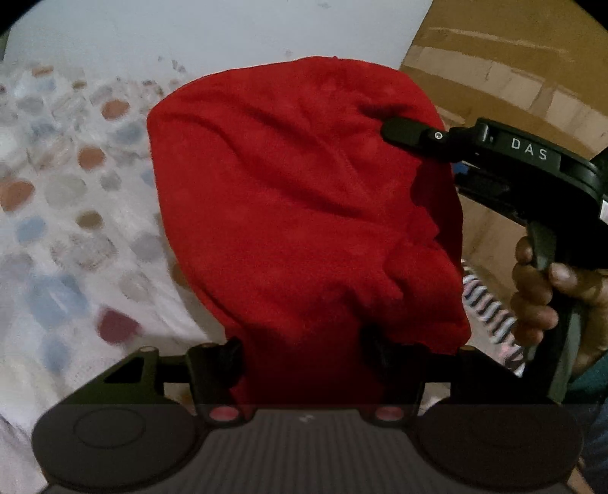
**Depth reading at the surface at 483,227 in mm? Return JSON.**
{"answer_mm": 868}

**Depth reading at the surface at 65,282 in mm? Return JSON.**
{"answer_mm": 188}

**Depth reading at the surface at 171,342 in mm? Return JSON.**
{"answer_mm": 217}

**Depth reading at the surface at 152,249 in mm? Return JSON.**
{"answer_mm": 282}

